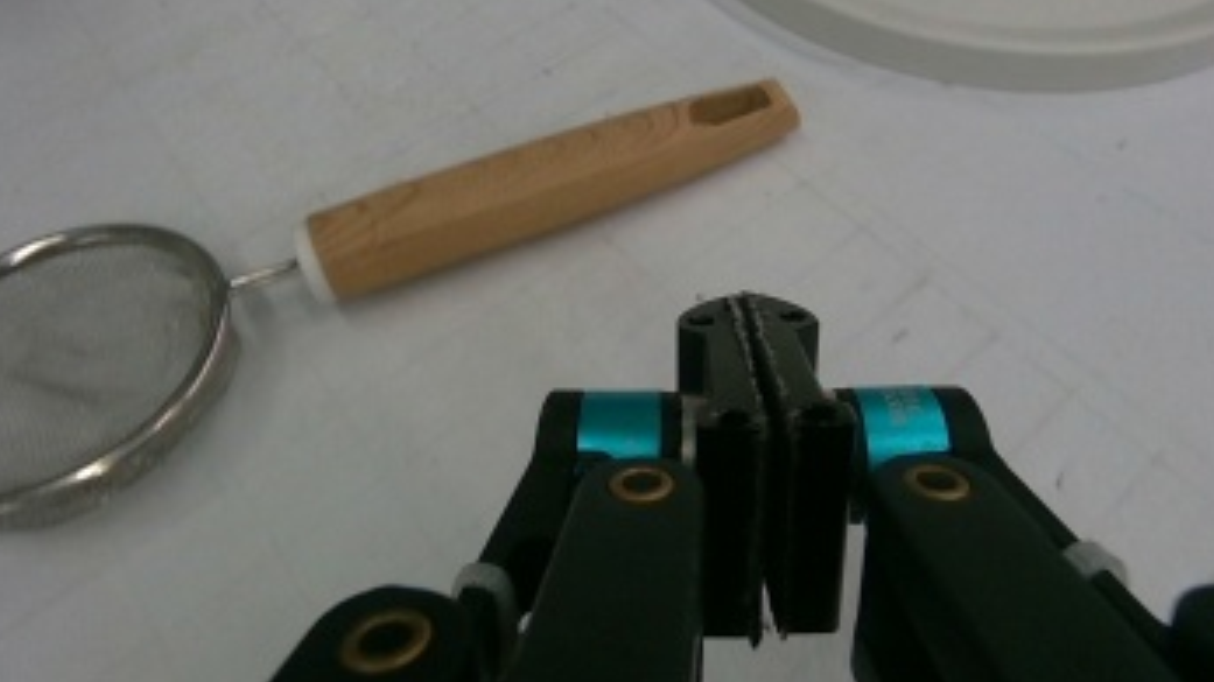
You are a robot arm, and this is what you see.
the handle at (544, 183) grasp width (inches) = 0.7
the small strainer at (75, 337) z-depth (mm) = 172
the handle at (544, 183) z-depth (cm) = 17.1
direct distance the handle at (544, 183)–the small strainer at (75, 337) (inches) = 4.4
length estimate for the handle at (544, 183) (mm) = 121
